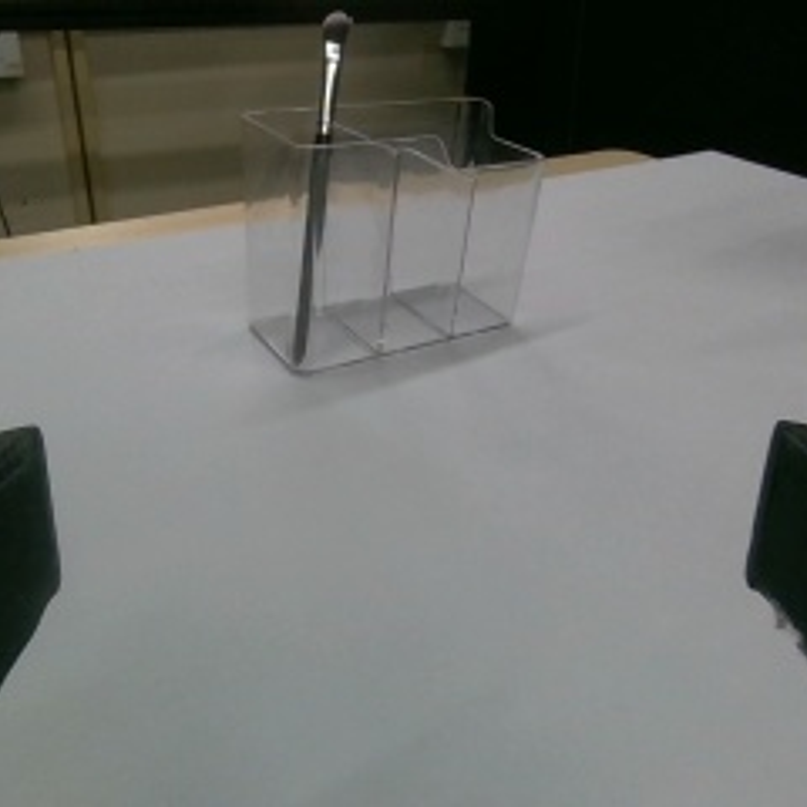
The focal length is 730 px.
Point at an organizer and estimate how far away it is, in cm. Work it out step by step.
Pixel: (415, 250)
Opposite edges: (248, 243), (530, 226)
Span in the image = √((530 - 248)² + (243 - 226)²) = 283 px
Physical span ≈ 13.2 cm
Distance from the camera = focal length · physical span / span in the image = 730 · 13.2 / 283 = 34.0 cm
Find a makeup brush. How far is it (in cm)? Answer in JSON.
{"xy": [317, 210], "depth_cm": 28.5}
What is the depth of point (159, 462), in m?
0.273
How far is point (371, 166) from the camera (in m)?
0.285
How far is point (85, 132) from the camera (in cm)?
143.6
